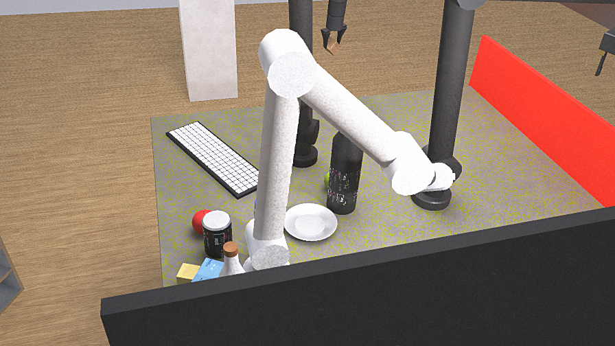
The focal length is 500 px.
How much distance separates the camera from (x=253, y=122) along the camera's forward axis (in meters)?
1.835

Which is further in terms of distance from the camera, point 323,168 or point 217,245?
point 323,168

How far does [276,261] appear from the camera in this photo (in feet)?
3.808

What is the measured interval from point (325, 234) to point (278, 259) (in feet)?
0.818

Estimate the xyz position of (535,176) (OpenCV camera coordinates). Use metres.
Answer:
(0.758, 0.013, 1.659)

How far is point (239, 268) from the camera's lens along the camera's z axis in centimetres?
105.7

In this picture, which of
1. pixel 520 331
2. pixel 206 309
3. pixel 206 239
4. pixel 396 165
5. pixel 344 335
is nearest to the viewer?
pixel 206 309

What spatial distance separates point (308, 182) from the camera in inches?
61.97

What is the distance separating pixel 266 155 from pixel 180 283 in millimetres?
427

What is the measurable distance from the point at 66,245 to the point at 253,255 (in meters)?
1.781

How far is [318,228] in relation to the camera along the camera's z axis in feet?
4.614

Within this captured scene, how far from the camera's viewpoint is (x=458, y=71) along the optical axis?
1226mm

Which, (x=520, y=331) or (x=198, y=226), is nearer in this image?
(x=520, y=331)

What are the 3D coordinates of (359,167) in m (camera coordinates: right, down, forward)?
(0.143, -0.014, 1.376)

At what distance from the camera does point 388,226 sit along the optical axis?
1433 mm

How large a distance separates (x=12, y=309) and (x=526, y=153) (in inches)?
87.96

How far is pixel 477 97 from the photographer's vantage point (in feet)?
6.821
